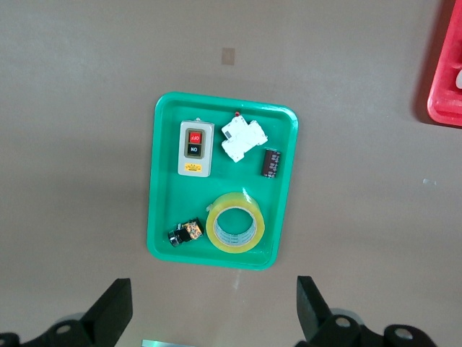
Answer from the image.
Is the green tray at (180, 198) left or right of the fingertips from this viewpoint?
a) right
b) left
b)
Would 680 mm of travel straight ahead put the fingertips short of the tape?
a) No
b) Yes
a)
